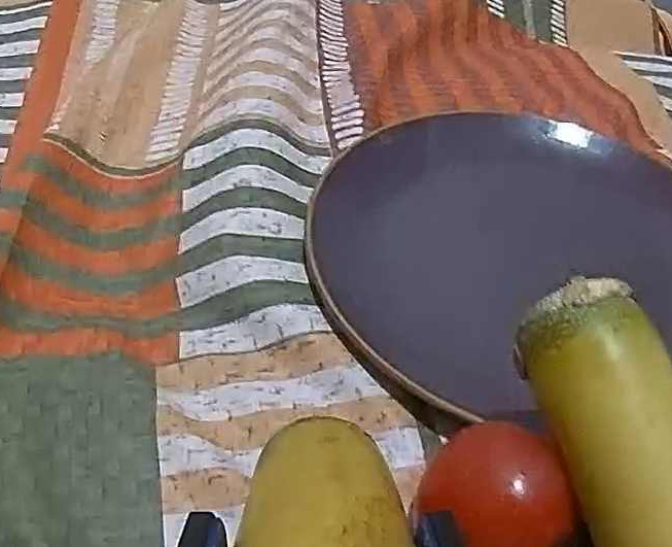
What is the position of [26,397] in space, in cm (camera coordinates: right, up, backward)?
(-9.9, -3.7, -18.3)

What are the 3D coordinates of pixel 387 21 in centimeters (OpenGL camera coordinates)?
(3.2, 16.0, -37.7)

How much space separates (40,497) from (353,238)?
14.3 centimetres

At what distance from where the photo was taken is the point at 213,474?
171 mm

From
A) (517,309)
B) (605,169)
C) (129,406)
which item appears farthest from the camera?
(605,169)

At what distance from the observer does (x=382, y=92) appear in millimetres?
325

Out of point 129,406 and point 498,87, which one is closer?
point 129,406

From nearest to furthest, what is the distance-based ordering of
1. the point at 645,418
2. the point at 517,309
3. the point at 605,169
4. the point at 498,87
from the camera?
1. the point at 645,418
2. the point at 517,309
3. the point at 605,169
4. the point at 498,87

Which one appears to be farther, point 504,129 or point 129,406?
point 504,129

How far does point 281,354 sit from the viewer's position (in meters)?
0.207

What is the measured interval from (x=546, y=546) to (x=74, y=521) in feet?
0.416

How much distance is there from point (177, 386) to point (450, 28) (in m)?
0.305

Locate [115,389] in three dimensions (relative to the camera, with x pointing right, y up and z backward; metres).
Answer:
(-0.070, -0.036, -0.191)

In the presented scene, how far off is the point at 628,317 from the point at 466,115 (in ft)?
0.611

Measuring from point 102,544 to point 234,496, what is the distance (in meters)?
0.040

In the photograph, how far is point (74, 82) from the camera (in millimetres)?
317

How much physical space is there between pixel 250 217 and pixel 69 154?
0.314 ft

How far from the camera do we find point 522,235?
259 millimetres

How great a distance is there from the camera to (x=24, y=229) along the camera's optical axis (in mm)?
225

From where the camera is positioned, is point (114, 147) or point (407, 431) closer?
point (407, 431)

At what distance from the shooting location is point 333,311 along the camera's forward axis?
0.206 m

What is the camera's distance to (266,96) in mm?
291

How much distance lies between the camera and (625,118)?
332 mm
